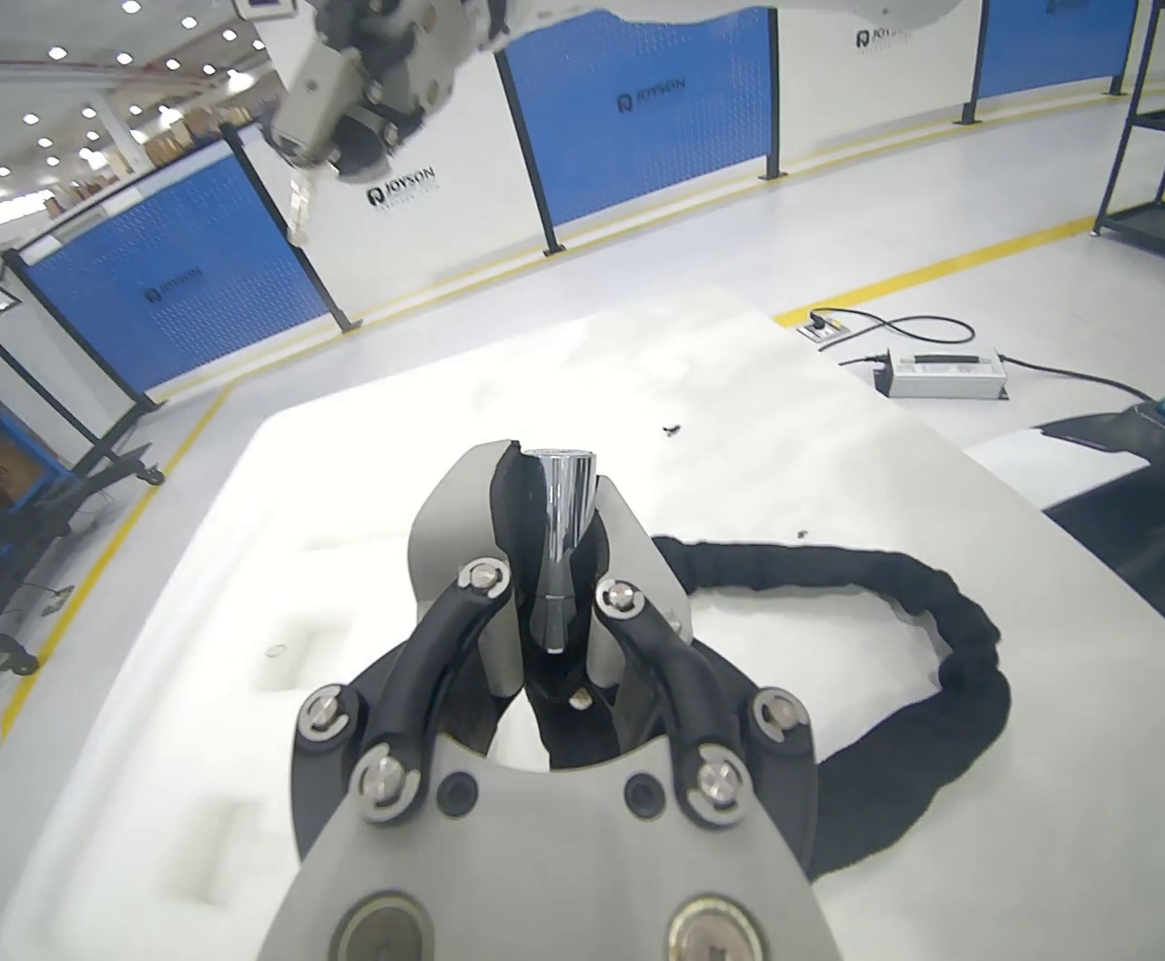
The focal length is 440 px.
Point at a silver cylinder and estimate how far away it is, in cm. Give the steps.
Location: (572, 479)
Edges: (561, 450), (565, 648)
Span in pixels = sqrt((565 - 561)^2 + (648 - 450)^2) = 198 px
Real span ≈ 4.8 cm
Depth = focal length * real span / span in pixels = 440 * 4.8 / 198 = 10.7 cm
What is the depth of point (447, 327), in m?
2.337
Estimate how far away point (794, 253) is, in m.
1.830
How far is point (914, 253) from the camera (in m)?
1.550
